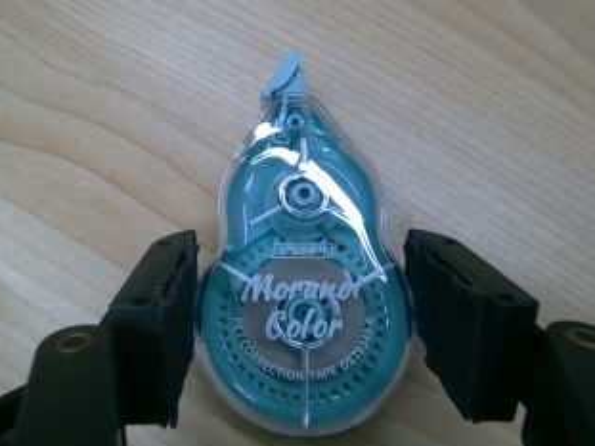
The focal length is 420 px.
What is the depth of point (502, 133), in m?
0.125
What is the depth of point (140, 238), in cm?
12.0
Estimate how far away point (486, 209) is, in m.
0.120
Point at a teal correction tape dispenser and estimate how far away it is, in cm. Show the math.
Location: (307, 335)
Edges: (305, 89), (305, 435)
Size in the image = 435 − 89 = 346 px
Actual size ≈ 7.4 cm
Distance = focal length × actual size ÷ size in the image = 420 × 7.4 ÷ 346 = 9.0 cm
